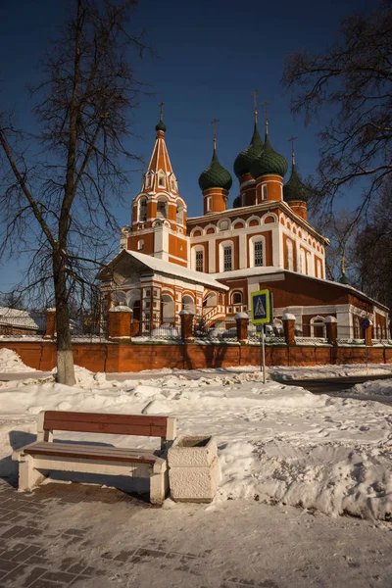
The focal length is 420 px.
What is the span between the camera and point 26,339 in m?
17.4

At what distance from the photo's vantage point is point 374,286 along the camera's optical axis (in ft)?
47.4

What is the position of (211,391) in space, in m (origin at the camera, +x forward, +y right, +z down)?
(9.24, 0.34, 2.16)

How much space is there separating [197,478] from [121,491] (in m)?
0.90

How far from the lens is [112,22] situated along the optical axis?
1041 cm

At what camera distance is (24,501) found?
379 centimetres

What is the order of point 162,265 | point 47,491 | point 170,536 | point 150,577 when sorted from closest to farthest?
point 150,577 → point 170,536 → point 47,491 → point 162,265

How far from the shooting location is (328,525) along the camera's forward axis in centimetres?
323

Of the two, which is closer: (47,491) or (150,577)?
(150,577)

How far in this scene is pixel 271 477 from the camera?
397 cm

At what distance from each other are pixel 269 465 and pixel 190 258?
34233mm

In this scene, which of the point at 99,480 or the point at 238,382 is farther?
the point at 238,382

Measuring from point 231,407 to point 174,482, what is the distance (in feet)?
13.9

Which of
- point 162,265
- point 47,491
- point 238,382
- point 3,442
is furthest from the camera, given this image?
point 162,265

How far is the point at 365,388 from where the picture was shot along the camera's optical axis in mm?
11609

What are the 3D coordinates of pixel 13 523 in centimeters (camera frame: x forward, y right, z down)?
(330, -145, 182)

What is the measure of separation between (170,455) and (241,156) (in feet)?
137

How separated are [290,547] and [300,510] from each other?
2.22 ft

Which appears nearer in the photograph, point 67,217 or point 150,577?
point 150,577

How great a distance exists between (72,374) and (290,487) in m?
7.30

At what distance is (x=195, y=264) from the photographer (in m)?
38.4

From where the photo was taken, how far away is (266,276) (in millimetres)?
31969

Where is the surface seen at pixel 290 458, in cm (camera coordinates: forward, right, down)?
(436, 99, 172)
